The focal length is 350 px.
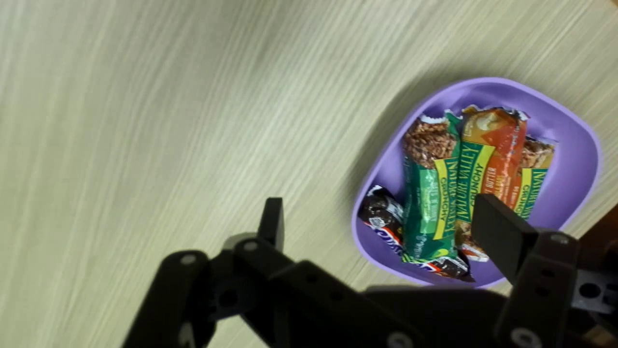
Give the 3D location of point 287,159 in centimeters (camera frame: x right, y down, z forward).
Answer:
(-1.9, -1.2, 28.8)

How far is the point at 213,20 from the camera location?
0.235m

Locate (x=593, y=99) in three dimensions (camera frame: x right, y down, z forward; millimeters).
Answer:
(227, -61, 285)

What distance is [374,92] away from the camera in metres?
0.267

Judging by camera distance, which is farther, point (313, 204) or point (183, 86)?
point (313, 204)

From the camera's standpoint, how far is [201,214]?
30.6cm

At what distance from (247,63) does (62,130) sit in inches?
5.76

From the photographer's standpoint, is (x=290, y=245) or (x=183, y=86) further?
(x=290, y=245)

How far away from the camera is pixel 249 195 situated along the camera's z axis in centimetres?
30.1

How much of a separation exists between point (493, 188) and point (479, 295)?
19.8 centimetres

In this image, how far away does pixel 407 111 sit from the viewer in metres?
0.277

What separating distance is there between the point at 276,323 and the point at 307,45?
0.199 meters

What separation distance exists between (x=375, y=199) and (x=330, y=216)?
4.9 cm

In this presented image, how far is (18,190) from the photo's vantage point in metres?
0.281

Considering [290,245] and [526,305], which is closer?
[526,305]

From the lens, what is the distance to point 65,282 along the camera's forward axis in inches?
12.94

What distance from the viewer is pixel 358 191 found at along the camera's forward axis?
0.283 m

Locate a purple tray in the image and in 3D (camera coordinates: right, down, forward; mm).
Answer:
(574, 159), at (218, -12, 293)
